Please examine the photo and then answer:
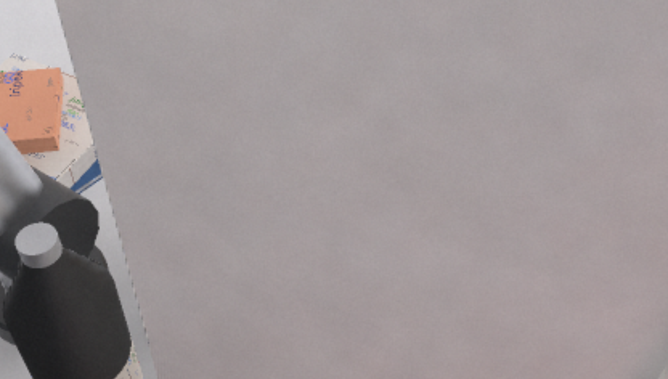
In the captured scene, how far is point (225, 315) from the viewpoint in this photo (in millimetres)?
460

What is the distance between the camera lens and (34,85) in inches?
43.49

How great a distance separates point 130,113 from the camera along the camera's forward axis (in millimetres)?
359

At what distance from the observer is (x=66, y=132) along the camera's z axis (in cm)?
108.6
